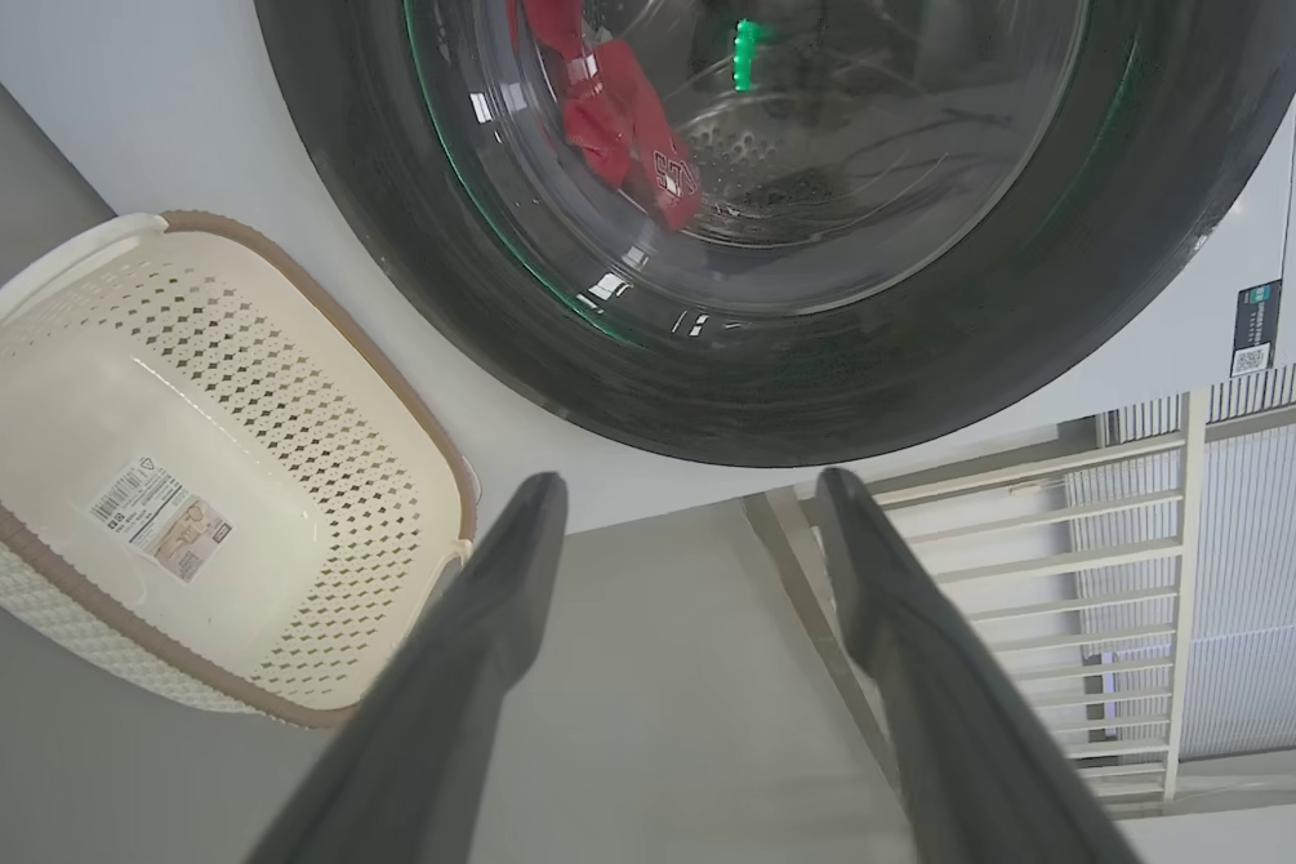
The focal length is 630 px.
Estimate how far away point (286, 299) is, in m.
0.423
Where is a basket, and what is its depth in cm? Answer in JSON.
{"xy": [177, 468], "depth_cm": 43.0}
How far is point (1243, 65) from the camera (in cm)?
25.6
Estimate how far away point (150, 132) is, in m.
0.381
